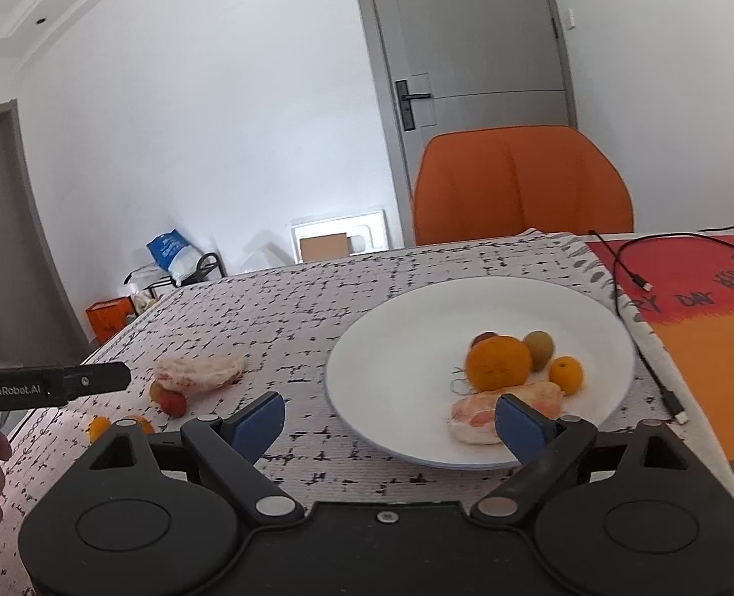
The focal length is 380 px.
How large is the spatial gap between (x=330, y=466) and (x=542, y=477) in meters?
0.165

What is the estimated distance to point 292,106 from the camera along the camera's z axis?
1517mm

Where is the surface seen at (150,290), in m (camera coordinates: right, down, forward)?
(-1.237, -0.051, 1.908)

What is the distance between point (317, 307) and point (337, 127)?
53.43 inches

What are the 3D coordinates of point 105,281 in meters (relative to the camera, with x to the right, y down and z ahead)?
(-1.776, -0.122, 2.123)

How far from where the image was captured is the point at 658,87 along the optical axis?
66.6 centimetres

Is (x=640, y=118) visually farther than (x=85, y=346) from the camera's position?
No

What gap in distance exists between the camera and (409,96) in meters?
1.412

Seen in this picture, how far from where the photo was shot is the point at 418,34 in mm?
1280

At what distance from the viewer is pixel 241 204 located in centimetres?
176.0

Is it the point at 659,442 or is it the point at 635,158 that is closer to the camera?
the point at 659,442

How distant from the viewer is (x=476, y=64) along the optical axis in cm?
129.6

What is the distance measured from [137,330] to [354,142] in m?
1.329

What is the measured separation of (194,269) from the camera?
5.778 feet

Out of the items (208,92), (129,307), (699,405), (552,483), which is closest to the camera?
(552,483)

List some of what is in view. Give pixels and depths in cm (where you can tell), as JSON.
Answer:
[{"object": "small orange fruit", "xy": [566, 373], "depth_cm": 19.7}, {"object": "black cable", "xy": [630, 272]}, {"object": "kiwi", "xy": [539, 349], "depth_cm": 22.4}, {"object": "dark red fruit", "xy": [486, 336]}, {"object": "white plate", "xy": [408, 348], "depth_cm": 28.1}]

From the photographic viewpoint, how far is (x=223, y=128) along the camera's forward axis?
63.42 inches

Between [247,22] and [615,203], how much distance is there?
1.696 m
